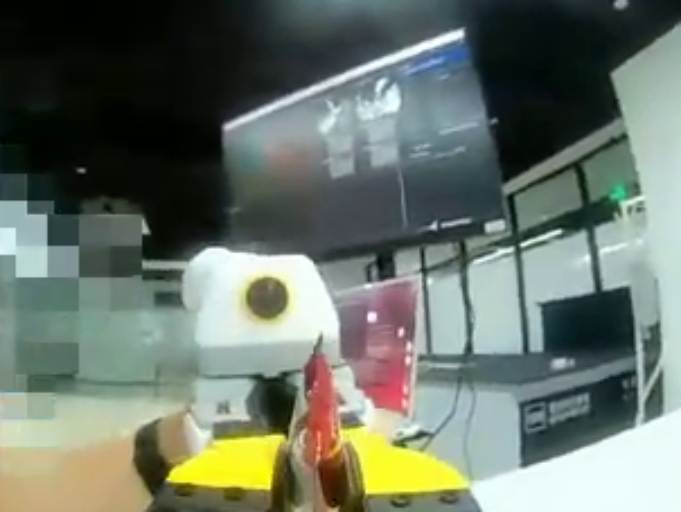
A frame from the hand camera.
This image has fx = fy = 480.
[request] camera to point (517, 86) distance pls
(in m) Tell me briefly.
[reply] It's about 3.02 m away.
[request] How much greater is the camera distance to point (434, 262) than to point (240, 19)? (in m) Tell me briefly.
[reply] Point (434, 262) is farther by 3.86 m.
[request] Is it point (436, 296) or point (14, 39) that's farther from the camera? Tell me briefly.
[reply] Probably point (436, 296).
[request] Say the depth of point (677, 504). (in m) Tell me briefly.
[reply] That's 0.46 m.
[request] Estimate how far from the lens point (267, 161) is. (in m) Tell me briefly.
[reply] I'd say 0.97 m.
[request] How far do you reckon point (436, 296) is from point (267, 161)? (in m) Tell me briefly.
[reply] Straight line: 5.29 m.
